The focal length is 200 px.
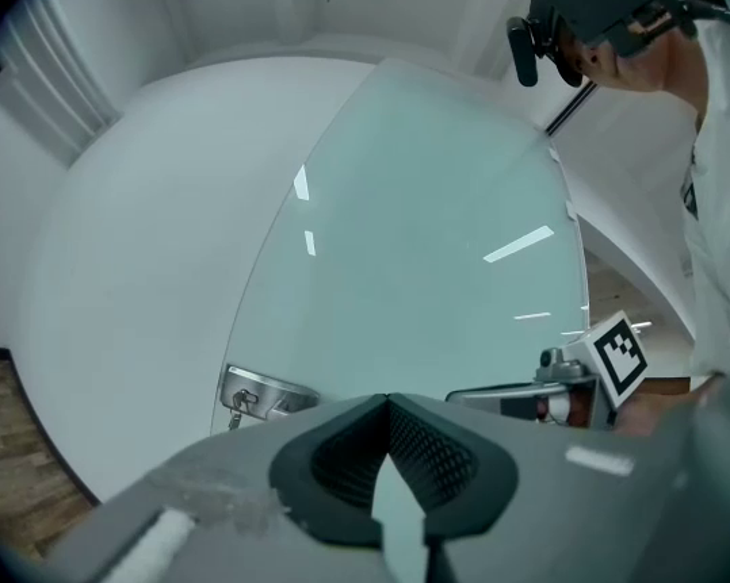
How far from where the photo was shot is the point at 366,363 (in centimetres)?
35.4

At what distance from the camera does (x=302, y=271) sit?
0.374 meters

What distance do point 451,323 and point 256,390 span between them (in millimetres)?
380

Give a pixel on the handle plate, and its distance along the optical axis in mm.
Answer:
(259,397), 307 mm

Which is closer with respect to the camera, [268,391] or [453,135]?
[268,391]

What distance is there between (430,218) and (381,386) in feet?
1.194

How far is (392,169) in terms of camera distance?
44.5cm

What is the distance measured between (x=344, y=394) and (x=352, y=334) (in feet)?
0.351

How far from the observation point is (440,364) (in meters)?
0.369

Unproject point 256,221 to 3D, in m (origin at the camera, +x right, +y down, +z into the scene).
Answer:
(-0.229, -0.147, 0.395)

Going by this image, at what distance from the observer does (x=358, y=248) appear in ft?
1.296

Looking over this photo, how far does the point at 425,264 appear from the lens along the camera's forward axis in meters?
0.405

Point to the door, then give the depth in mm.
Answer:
(415,252), 407 mm

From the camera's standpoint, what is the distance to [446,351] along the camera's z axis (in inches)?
14.78

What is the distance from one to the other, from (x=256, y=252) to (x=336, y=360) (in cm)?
25.9

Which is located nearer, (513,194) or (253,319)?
(253,319)

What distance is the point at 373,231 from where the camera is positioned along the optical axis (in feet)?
1.330

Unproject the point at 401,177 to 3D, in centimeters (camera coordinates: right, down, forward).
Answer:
(8.5, -27.1, 44.4)

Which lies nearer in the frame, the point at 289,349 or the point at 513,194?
the point at 289,349
